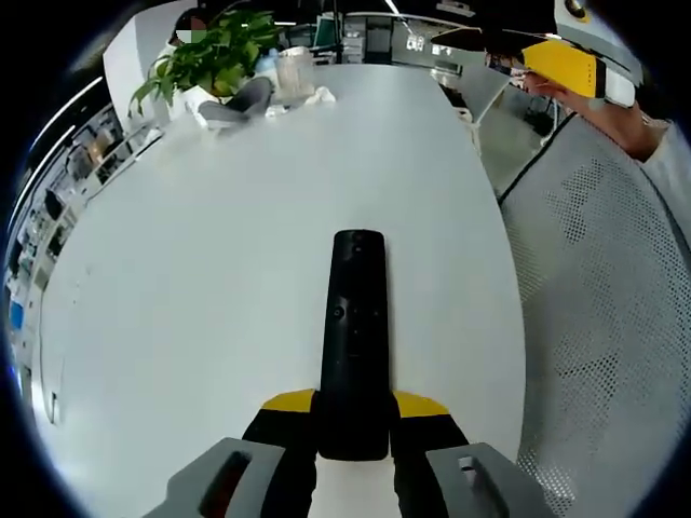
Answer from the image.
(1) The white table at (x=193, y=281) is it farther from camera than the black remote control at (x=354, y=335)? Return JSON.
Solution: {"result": true}
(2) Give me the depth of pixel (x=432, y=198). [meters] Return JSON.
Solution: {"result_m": 0.209}
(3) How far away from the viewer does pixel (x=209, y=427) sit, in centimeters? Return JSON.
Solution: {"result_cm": 10.5}
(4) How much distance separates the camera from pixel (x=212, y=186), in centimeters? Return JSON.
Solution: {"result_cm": 23.2}
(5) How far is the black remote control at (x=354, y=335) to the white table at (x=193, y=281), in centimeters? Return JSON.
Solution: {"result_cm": 15.2}
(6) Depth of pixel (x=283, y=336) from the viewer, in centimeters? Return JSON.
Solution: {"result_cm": 14.1}
